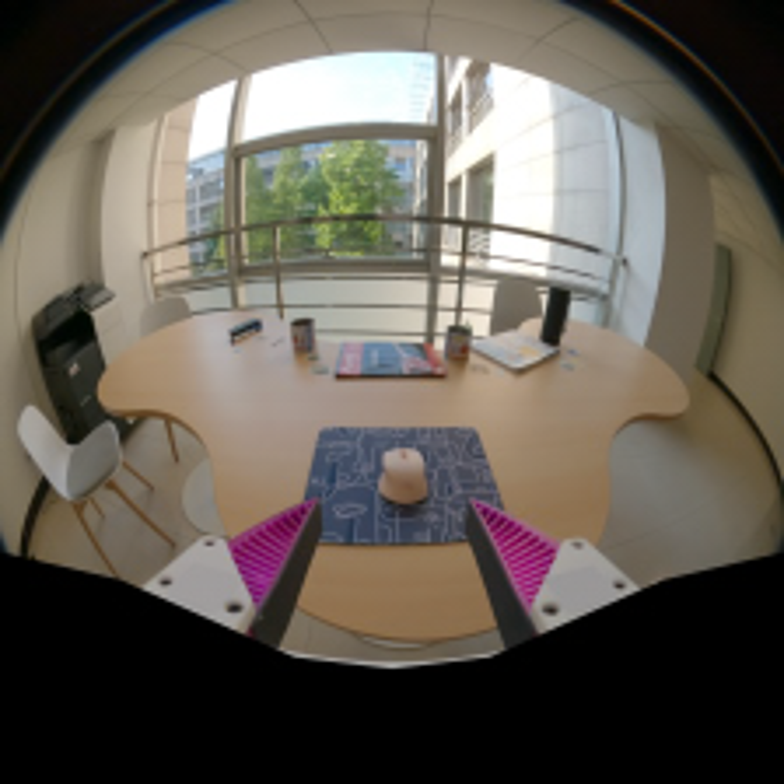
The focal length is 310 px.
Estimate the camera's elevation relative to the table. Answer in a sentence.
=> It's 37 centimeters up.
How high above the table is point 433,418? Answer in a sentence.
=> Its height is 0 centimeters.
